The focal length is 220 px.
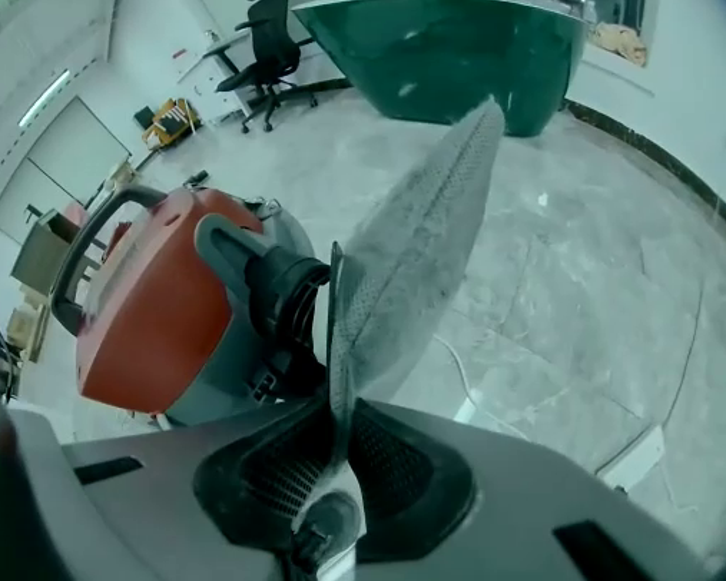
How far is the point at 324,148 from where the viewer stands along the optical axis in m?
0.946

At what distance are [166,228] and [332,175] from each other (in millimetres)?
836

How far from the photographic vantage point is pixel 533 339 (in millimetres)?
418

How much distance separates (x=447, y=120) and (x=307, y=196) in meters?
0.711

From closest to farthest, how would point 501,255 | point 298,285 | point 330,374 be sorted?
point 330,374, point 298,285, point 501,255

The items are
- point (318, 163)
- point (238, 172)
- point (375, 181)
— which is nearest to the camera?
point (375, 181)

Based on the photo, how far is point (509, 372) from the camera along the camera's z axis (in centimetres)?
40.3

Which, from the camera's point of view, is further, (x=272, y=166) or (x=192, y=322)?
(x=272, y=166)

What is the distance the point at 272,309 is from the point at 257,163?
1.320m

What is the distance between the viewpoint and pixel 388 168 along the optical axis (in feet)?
2.498

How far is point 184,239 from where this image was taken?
97 millimetres

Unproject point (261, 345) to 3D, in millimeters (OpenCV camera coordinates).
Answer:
(-76, 42, 149)

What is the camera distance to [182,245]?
97mm

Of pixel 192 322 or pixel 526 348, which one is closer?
pixel 192 322

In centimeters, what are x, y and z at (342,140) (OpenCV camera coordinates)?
(-8.3, -73.2, 93.9)

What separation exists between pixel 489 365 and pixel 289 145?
1.356 metres

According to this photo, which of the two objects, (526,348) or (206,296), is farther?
(526,348)

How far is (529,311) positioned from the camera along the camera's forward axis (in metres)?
0.446

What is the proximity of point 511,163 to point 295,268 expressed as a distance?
91.0 centimetres

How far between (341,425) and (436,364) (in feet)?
1.316

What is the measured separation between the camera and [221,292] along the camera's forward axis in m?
0.120

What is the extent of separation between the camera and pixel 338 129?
3.339 feet

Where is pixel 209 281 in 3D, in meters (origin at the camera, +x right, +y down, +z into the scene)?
(-0.093, -0.006, 0.113)
